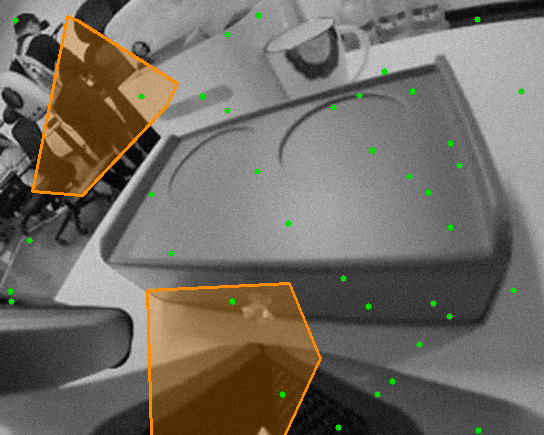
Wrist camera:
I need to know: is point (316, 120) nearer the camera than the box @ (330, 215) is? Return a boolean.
false
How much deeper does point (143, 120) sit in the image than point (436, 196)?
around 40.5 inches
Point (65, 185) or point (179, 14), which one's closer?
point (179, 14)
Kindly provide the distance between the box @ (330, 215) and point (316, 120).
around 3.2 inches
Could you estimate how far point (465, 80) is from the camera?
around 10.0 inches
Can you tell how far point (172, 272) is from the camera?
around 6.9 inches
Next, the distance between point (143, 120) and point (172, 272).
around 46.4 inches
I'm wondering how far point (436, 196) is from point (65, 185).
around 122.6 inches
